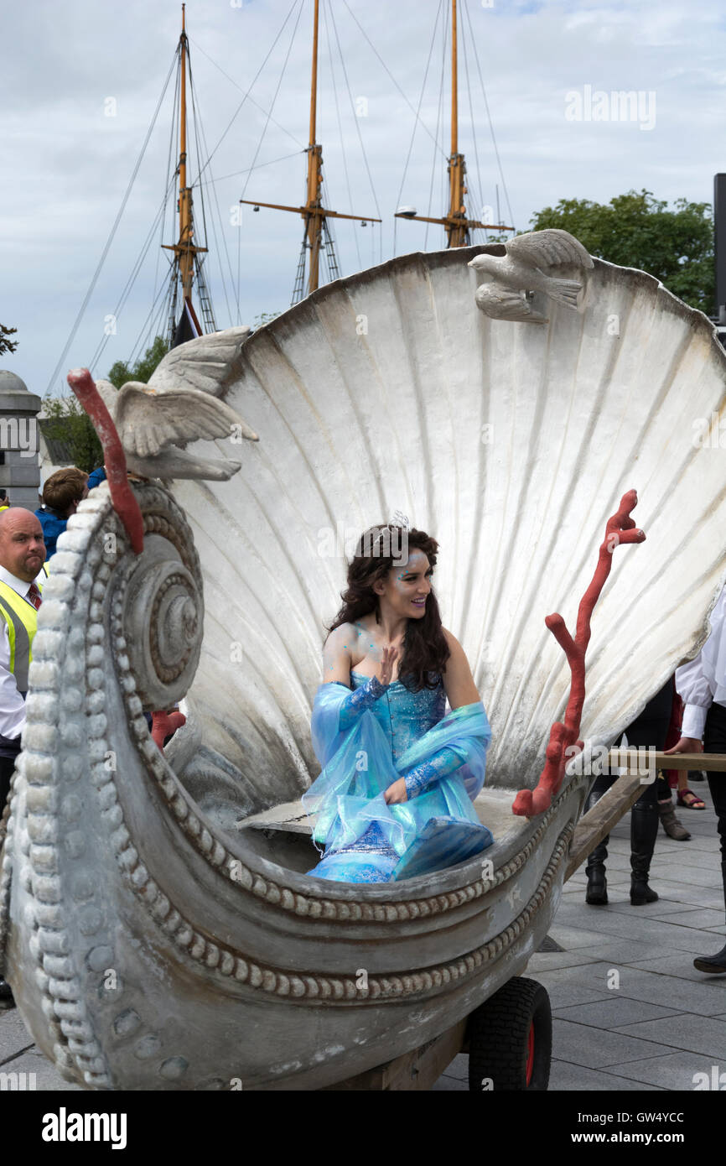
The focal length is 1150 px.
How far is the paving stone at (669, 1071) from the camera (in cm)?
316.6
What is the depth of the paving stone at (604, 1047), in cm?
335.5
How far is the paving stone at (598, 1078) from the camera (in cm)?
310.7
